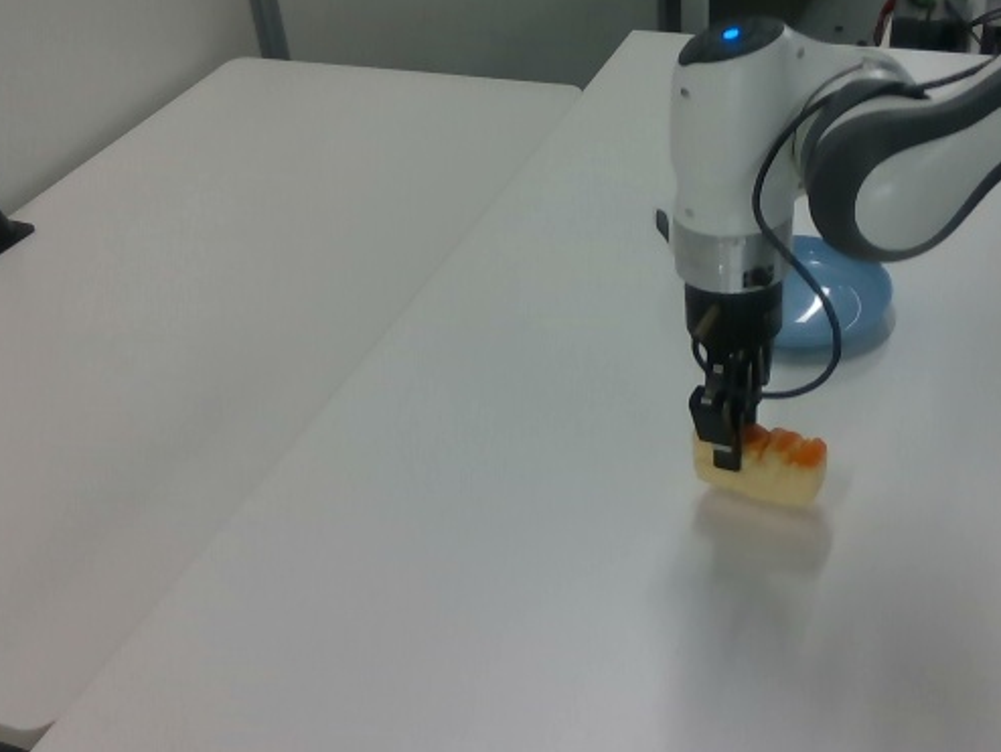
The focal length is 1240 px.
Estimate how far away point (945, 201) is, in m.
0.757
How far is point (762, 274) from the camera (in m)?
0.872
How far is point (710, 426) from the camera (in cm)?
94.4
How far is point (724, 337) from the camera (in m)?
0.917
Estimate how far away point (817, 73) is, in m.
0.823
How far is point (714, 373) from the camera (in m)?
0.937
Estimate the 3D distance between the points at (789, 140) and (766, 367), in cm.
23.8
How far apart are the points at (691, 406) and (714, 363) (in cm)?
3.7
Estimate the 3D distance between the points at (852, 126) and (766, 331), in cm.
19.6
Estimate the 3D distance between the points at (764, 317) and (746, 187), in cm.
11.4
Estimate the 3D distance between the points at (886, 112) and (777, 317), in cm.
20.2
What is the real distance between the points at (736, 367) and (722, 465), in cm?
9.6
